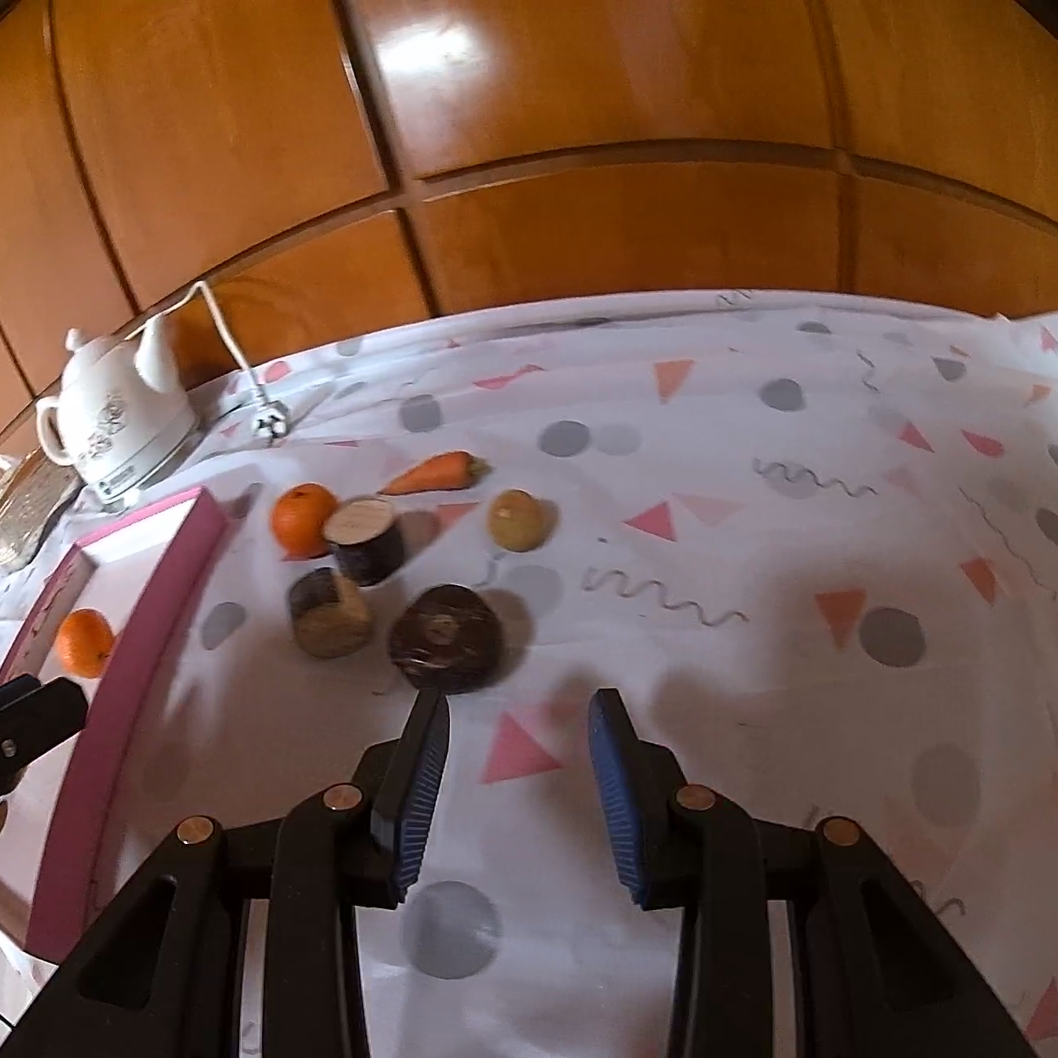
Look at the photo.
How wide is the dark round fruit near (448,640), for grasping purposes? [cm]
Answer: 4.1
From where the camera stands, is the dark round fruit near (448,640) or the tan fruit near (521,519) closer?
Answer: dark round fruit
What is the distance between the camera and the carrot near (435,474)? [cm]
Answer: 26.6
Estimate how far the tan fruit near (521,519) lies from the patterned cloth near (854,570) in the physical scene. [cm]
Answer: 15.1
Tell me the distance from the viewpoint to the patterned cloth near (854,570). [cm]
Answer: 18.0
